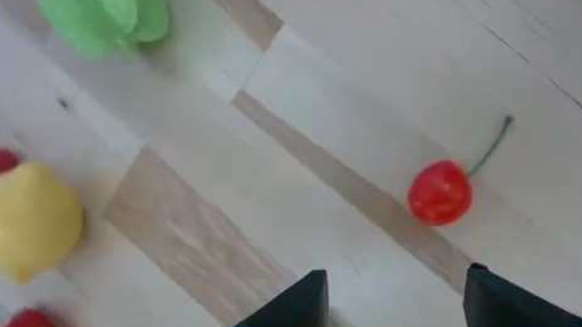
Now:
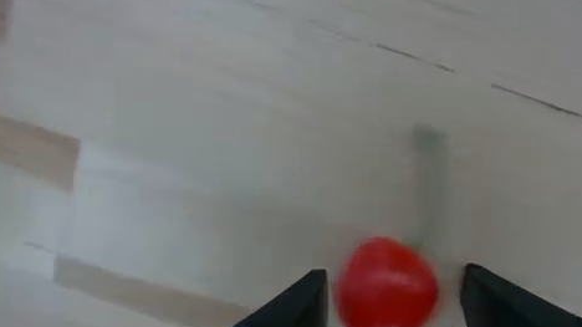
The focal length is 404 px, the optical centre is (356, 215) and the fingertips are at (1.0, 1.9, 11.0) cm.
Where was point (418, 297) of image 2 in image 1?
[457, 202]
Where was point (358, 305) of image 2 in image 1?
[420, 196]
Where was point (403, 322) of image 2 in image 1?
[442, 214]
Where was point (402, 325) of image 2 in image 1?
[441, 215]
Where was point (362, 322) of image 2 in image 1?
[419, 207]
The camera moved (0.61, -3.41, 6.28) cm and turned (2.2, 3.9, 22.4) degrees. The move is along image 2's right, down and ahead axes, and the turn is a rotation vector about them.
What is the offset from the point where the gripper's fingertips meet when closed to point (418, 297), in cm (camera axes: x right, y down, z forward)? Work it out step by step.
Match in image 1: (457, 202)
Lens distortion: small
With the camera's turn undone = (457, 202) rotated by (-2.2, -3.9, -22.4) degrees = (419, 186)
Shift in y = 186 - 297 = -111 px
Pixels from centre = 186 - 215 = -29 px
Depth = (focal length × move down - pixels from centre × move ahead) / shift = (404 × (-3.41) - (-29) × 6.28) / (-111) = (-1377.64 - (-182.12)) / (-111) = -1195.52 / (-111) = 10.8 cm
Right of the camera = (x - centre x) × depth / focal length = (418 - 356) × 10.8 / 404 = 1.7 cm
Down from the camera = (y - centre y) × depth / focal length = (297 - 215) × 10.8 / 404 = 2.2 cm
Offset = (right, down, depth) - fingertips = (1.7, 2.2, 10.8) - (1.0, 1.9, 11.0) = (0.7, 0.3, -0.2) cm
Between the fingers? yes
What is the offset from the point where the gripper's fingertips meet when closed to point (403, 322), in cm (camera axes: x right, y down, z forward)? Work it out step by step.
Match in image 1: (442, 214)
Lens distortion: small
With the camera's turn undone = (442, 214) rotated by (-2.2, -3.9, -22.4) degrees = (410, 202)
Shift in y = 202 - 322 = -120 px
Pixels from centre = 202 - 215 = -13 px
Depth = (focal length × move down - pixels from centre × move ahead) / shift = (404 × (-3.41) - (-13) × 6.28) / (-120) = (-1377.64 - (-81.64)) / (-120) = -1296 / (-120) = 10.8 cm
Right of the camera = (x - centre x) × depth / focal length = (403 - 356) × 10.8 / 404 = 1.3 cm
Down from the camera = (y - centre y) × depth / focal length = (322 - 215) × 10.8 / 404 = 2.9 cm
Offset = (right, down, depth) - fingertips = (1.3, 2.9, 10.8) - (1.0, 1.9, 11.0) = (0.3, 1.0, -0.2) cm
Between the fingers? yes
